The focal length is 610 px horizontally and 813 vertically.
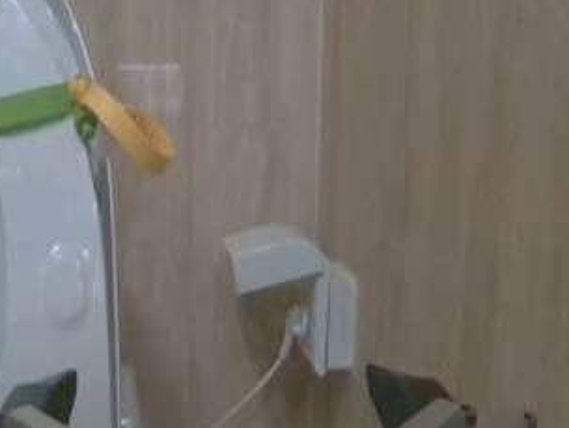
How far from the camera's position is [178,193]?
801 mm

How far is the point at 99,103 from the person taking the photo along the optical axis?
0.48 meters

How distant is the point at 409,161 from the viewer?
0.65 meters

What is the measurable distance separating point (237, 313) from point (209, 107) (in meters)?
0.21

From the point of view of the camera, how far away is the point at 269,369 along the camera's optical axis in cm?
82.4

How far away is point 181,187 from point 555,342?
49.4 cm

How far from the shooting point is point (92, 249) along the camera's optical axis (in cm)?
44.8

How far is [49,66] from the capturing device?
492 mm

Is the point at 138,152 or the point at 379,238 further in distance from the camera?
the point at 379,238

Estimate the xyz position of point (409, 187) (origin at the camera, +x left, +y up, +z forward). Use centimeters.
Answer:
(-12.6, 2.0, 64.4)

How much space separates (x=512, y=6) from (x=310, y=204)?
39.4cm

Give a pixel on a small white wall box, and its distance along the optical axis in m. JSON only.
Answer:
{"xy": [338, 316], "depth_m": 0.702}

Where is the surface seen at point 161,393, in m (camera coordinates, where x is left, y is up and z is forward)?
(0.167, -0.182, 0.804)

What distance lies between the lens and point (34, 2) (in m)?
0.52

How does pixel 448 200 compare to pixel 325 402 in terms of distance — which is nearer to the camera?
pixel 448 200

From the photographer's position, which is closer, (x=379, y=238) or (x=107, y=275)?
(x=107, y=275)

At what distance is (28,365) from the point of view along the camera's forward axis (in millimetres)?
426

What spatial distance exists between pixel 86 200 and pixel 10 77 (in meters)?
0.11
